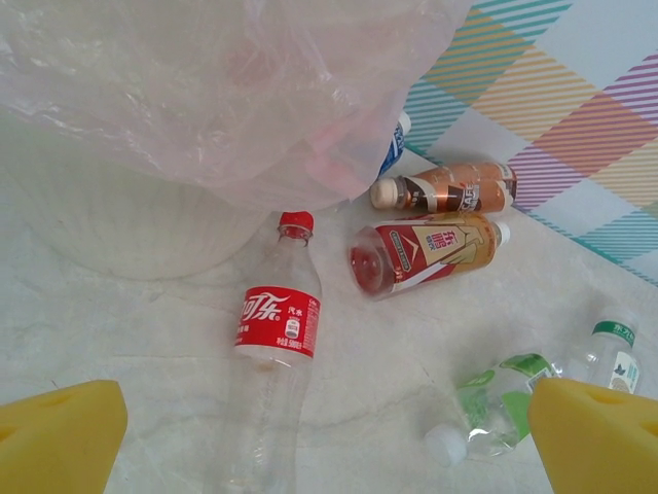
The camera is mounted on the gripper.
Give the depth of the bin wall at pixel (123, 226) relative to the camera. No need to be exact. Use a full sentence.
The bin wall at pixel (123, 226) appears at a camera distance of 22cm.

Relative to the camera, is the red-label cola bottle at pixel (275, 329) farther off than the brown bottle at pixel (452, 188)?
no

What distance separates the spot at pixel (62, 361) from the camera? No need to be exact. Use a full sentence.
The depth of the spot at pixel (62, 361) is 29cm.

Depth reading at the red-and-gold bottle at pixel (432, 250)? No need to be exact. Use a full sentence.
The camera sees the red-and-gold bottle at pixel (432, 250) at a depth of 37cm.

